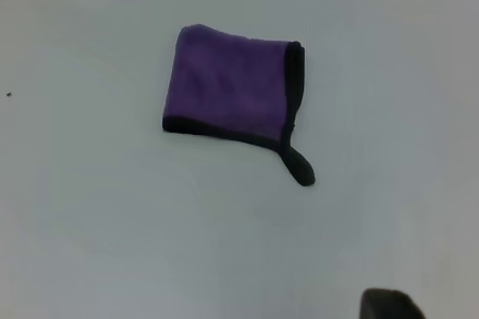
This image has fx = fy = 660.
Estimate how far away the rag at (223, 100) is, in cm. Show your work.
True size ≈ 11.2 cm
Edge pixels: (168, 90), (296, 113)
Apparent size = √((296 - 168)² + (113 - 90)²) = 130 px
Distance = focal length × true size / apparent size = 660 × 11.2 / 130 = 56.9 cm
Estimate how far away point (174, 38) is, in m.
0.633
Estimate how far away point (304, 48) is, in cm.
62.4
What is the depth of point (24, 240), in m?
0.511
